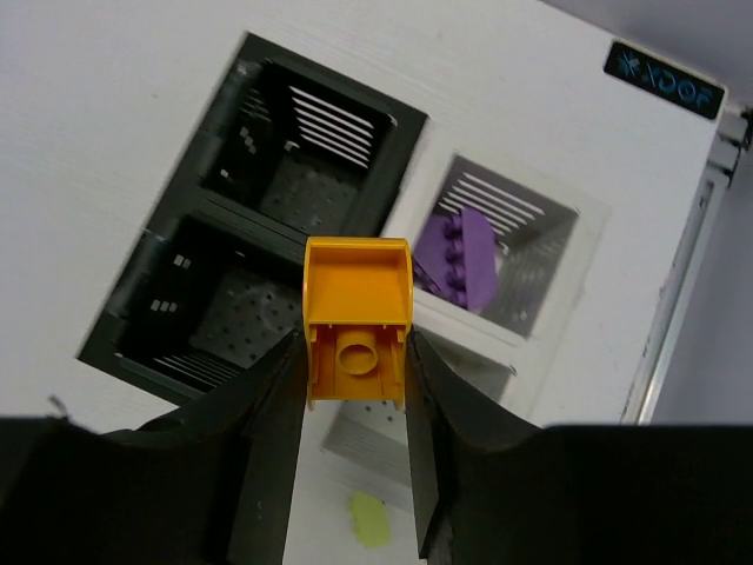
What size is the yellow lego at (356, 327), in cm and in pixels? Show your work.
Physical size ≈ 5.1 cm
Opposite edges: (356, 397), (358, 237)
Size in the image = √((358 − 356)² + (397 − 237)²) = 160 px
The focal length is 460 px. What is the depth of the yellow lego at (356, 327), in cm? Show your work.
Distance from the camera = focal length × physical size / size in the image = 460 × 5.1 / 160 = 14.7 cm
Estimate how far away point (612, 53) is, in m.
0.40
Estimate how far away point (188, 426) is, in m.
0.07
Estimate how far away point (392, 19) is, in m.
0.38
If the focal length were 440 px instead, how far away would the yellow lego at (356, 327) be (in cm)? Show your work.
Distance from the camera = focal length × physical size / size in the image = 440 × 5.1 / 160 = 14.0 cm
